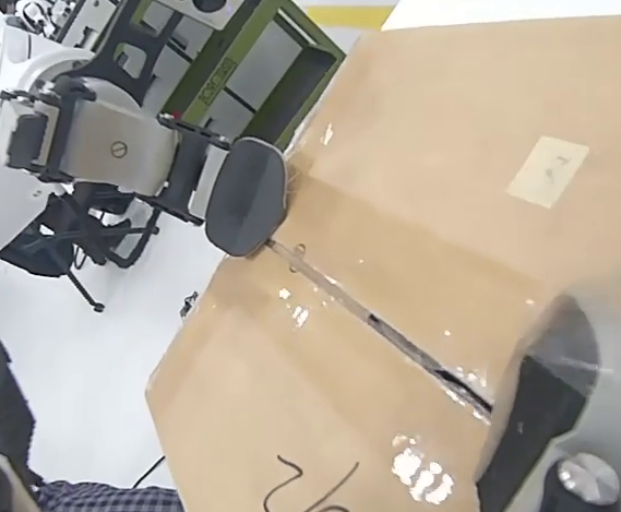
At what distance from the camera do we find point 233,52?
5.496 ft

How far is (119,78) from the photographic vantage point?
1.046ft

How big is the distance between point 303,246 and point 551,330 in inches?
6.20

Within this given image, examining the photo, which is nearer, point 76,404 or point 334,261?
point 334,261

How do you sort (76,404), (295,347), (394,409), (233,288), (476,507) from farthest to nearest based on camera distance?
(76,404), (233,288), (295,347), (394,409), (476,507)

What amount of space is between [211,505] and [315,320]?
91 millimetres

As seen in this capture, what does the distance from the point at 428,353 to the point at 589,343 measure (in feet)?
0.26

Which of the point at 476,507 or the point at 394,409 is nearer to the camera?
the point at 476,507

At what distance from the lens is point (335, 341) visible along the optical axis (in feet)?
0.65

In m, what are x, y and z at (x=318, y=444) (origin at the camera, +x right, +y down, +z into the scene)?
(0.001, 0.068, 0.181)

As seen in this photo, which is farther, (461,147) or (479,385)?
(461,147)

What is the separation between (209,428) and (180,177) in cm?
13.5

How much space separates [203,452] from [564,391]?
18.7 centimetres

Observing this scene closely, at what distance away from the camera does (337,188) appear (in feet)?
0.79

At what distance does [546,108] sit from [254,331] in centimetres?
15.0

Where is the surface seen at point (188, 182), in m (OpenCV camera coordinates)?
(-0.069, -0.038, 0.286)

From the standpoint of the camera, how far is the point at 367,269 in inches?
7.98

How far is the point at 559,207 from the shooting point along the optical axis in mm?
151

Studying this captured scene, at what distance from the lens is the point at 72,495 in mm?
842

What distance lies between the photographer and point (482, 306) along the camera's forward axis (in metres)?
0.15

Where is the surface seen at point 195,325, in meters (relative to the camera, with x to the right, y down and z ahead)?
(-0.067, 0.041, 0.291)

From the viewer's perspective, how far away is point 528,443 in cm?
8.6

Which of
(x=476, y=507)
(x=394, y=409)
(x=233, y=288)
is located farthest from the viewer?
(x=233, y=288)
